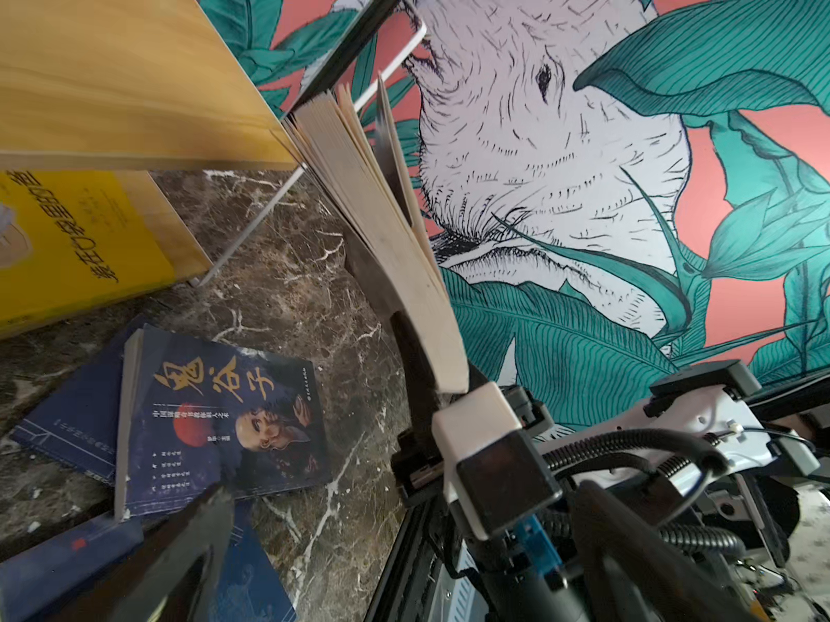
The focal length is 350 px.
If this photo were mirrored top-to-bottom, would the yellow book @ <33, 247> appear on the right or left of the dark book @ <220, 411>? Left
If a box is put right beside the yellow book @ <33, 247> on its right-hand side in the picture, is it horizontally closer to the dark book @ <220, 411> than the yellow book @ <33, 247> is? Yes
